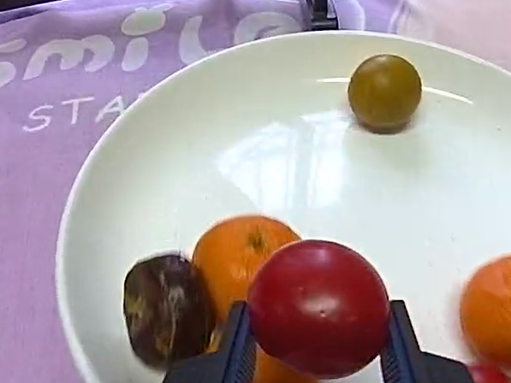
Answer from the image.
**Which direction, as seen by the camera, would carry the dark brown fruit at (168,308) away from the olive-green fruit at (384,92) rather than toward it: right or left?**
left

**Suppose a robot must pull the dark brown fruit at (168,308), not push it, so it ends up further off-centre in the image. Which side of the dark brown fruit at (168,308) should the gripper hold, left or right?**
left

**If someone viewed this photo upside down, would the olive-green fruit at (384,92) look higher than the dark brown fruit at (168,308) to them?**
no

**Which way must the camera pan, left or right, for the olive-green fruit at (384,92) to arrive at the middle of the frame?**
right

